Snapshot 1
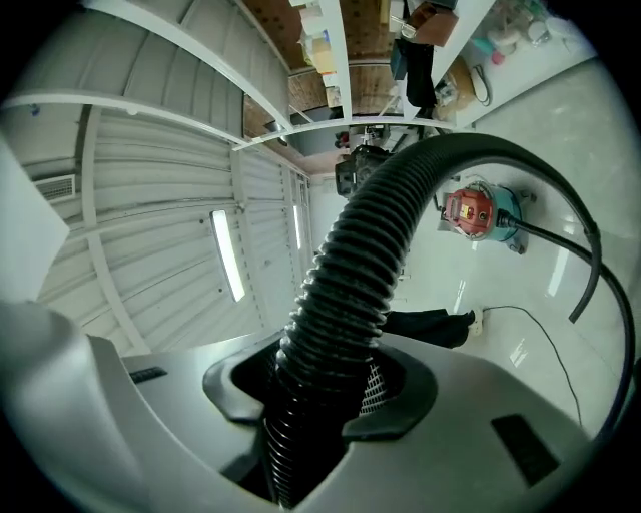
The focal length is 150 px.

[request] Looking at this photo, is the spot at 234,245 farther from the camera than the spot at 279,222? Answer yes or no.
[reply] no
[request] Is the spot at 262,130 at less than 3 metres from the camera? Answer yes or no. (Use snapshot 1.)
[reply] yes
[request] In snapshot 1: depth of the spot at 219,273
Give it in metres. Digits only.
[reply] 2.09
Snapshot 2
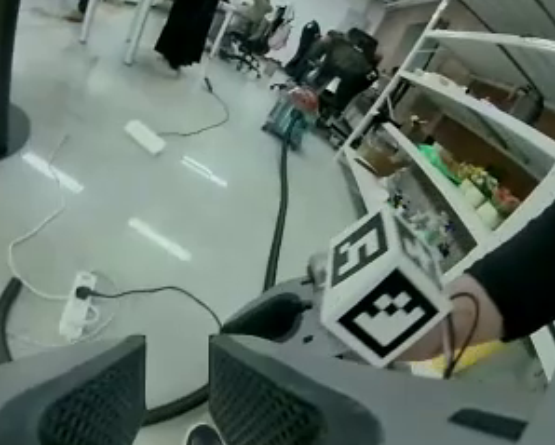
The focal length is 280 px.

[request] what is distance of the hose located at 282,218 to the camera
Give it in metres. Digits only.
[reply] 1.46
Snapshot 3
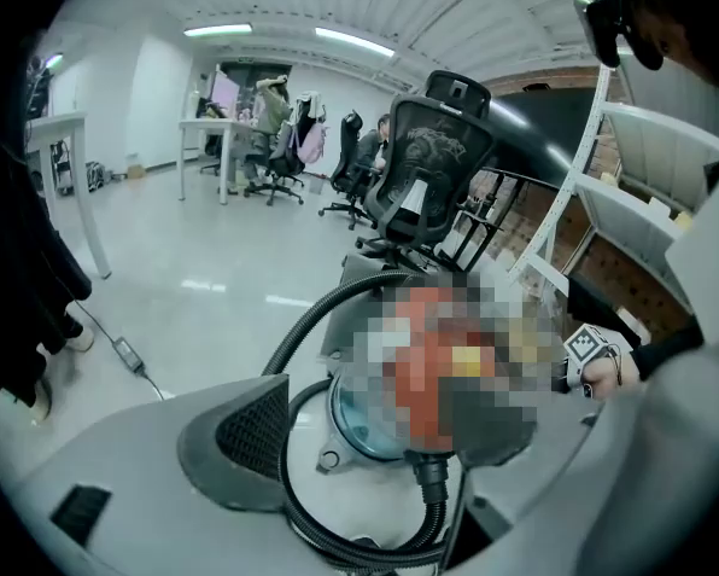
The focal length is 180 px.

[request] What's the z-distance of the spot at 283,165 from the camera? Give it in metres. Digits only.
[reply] 1.61
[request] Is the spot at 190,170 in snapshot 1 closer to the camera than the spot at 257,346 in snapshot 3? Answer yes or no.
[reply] no
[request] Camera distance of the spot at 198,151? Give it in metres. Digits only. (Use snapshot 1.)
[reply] 1.53
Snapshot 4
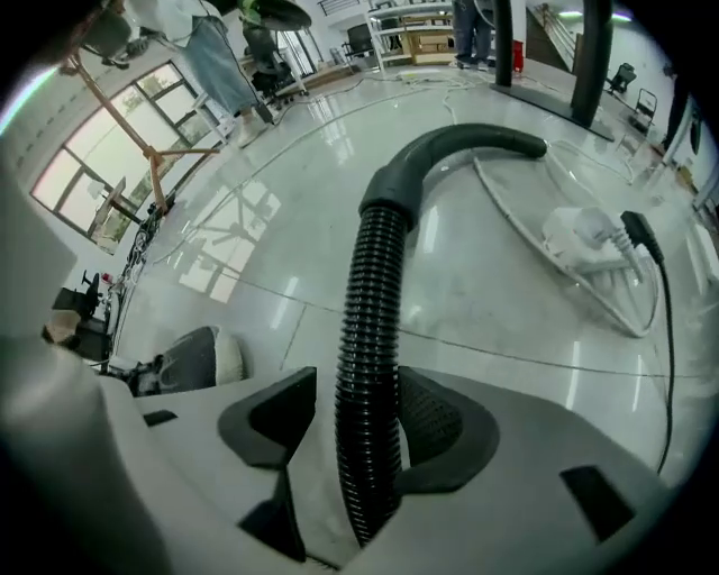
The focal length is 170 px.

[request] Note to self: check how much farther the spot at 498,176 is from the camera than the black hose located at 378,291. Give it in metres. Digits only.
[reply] 0.03
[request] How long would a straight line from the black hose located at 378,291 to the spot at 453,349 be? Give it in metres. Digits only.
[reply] 0.07
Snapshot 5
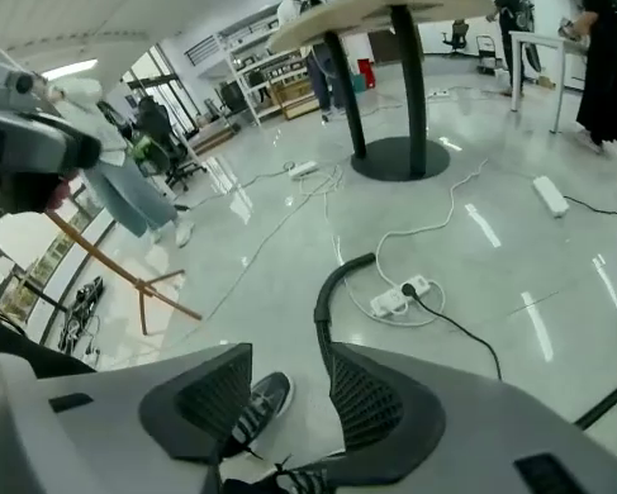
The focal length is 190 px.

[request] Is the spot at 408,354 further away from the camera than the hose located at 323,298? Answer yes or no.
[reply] no
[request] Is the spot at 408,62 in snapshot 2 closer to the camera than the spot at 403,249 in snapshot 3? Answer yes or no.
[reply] no
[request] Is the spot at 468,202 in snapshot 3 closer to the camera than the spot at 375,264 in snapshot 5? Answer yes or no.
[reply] no
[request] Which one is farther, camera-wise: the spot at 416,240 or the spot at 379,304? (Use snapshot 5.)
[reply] spot at 416,240
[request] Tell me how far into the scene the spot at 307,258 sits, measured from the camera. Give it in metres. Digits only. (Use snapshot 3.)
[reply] 1.17
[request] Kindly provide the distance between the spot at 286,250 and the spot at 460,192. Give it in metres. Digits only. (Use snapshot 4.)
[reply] 0.20
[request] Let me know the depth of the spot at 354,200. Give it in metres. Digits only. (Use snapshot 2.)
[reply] 2.39
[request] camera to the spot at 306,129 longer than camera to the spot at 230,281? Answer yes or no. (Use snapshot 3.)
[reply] yes
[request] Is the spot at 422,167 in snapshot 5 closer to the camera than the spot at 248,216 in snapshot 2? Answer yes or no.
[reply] yes
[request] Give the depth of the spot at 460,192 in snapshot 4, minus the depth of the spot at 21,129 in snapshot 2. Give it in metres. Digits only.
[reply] -0.62
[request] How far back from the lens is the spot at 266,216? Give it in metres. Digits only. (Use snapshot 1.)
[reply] 3.37
